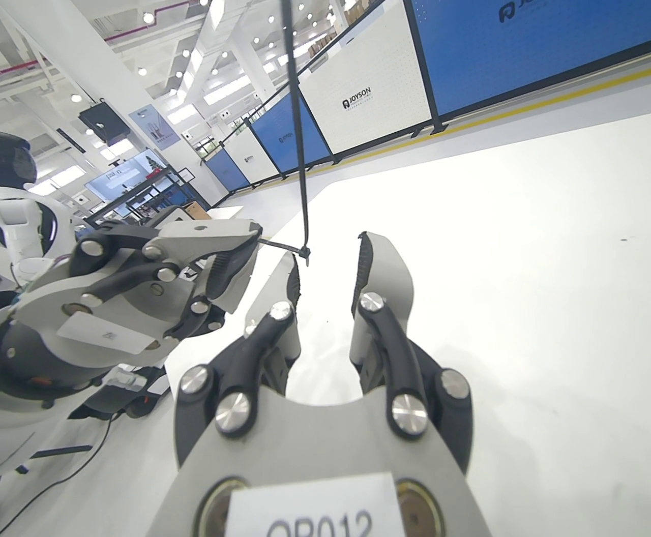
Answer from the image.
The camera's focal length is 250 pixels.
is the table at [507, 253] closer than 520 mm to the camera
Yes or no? Yes
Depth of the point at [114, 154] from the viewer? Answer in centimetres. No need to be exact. 387 cm from the camera.
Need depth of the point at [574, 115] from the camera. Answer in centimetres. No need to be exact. Approximately 132 cm.
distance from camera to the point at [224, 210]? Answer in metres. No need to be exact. Somewhere near 1.57 m.
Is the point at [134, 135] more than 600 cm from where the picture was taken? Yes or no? No
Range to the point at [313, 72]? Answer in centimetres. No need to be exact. Close to 240 cm.
